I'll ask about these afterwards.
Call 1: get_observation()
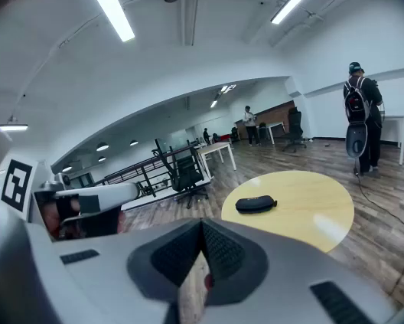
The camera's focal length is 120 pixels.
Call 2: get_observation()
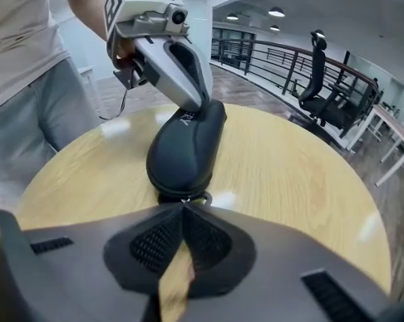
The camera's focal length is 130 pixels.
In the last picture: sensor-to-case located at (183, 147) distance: 0.4 feet.
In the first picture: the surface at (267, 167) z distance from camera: 8.2 feet.
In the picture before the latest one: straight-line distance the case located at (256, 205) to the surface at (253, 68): 11.6 feet.
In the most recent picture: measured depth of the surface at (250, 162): 0.6 feet.
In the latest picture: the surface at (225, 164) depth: 0.6 feet.
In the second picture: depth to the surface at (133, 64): 0.4 feet.
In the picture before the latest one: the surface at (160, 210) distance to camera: 7.2 feet.
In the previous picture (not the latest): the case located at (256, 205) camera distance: 1.5 feet.
